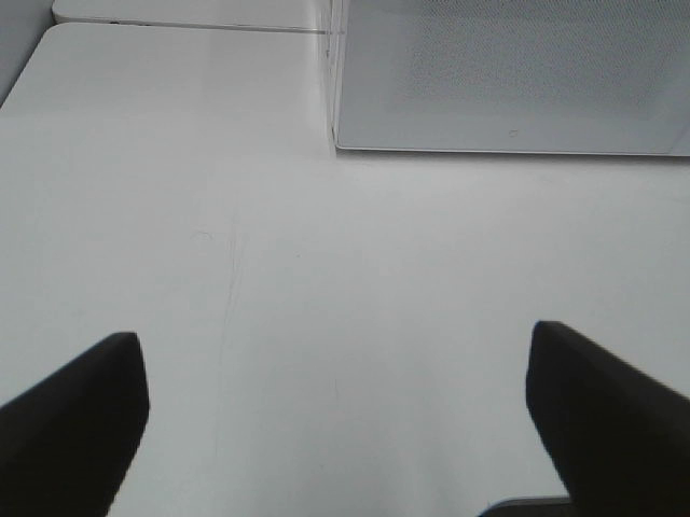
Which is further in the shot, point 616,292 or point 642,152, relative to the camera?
point 642,152

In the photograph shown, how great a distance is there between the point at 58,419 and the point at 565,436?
0.092 m

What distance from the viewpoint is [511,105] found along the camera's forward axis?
47.4cm

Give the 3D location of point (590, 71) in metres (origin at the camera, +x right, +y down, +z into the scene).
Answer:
(0.208, -0.137, 0.452)

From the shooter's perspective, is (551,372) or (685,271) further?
(685,271)

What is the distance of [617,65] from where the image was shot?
0.448 m

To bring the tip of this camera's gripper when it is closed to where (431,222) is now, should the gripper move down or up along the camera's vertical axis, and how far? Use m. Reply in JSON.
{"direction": "up", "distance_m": 0.043}

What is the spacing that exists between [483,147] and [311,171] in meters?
0.167

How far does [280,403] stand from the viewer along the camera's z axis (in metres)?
0.356

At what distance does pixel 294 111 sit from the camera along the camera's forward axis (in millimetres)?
558

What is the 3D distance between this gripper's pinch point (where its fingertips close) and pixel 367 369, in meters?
0.263

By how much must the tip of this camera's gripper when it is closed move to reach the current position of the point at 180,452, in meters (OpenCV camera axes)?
(-0.101, 0.104, 0.212)

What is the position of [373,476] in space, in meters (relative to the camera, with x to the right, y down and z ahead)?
(0.019, 0.149, 0.330)

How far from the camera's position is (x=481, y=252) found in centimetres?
45.0

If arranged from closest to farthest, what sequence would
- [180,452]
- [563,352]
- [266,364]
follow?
[563,352] → [180,452] → [266,364]

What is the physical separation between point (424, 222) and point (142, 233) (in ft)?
0.783

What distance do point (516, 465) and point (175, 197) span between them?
0.340 metres

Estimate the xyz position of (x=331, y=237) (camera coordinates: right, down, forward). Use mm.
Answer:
(-10, 2, 451)

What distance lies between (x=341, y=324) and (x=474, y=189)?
195mm

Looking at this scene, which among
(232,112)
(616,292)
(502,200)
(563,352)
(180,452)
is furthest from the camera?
(232,112)

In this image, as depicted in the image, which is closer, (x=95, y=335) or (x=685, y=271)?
(x=95, y=335)

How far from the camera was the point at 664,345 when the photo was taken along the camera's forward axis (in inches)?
15.84

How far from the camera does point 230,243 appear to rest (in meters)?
0.440

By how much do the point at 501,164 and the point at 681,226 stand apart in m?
0.166

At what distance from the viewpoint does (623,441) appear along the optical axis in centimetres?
8.7

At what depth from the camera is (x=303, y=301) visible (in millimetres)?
409

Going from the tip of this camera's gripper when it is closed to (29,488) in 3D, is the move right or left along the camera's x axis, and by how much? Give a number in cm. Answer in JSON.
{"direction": "left", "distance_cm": 4.5}
